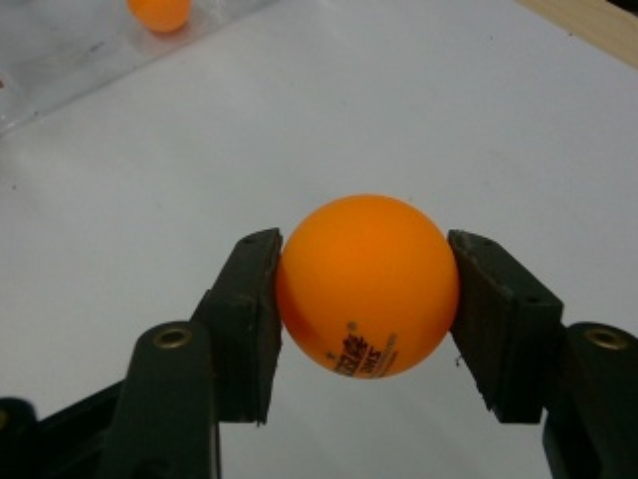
The picture puts the surface at (306,200) at a depth of 0.233 metres.
Of the surface at (216,212) and the surface at (78,356), the more distant from the viewpoint is the surface at (216,212).
The distance from the surface at (192,126) to the surface at (64,316) is 0.123 metres.
distance from the surface at (78,356) to the surface at (36,270) is roughly 0.051 metres
In this image, the depth of the surface at (70,182) is roughly 0.236 metres.
The surface at (192,126) is at a depth of 0.256 metres.
Relative to the camera, the surface at (36,270) sits at a depth of 0.210 metres.
The range from the camera to the surface at (64,316) is 0.199 metres.
